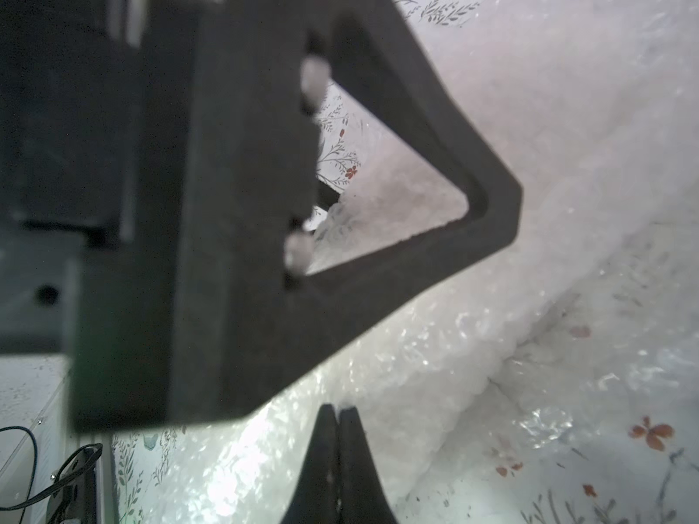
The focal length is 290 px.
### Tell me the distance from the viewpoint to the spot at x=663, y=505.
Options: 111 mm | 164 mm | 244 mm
111 mm

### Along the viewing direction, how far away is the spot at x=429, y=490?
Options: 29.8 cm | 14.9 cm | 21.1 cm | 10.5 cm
14.9 cm

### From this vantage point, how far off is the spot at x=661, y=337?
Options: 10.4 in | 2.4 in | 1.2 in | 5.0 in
5.0 in

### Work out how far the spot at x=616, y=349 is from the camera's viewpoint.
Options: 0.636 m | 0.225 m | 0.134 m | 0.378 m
0.134 m

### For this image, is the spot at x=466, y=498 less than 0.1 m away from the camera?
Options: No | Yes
No

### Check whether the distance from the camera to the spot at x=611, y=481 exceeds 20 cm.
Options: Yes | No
No

